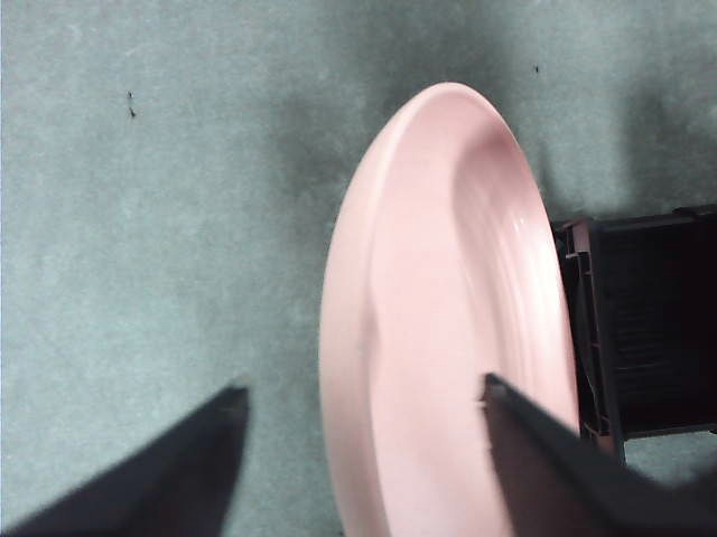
> How far away along the pointing direction is the pink plate at (444, 285) from the gripper fingertips, in inches?
3.7 inches
> How should I move, left or right, to get my gripper in line with the pink plate at (444, 285)?
Right
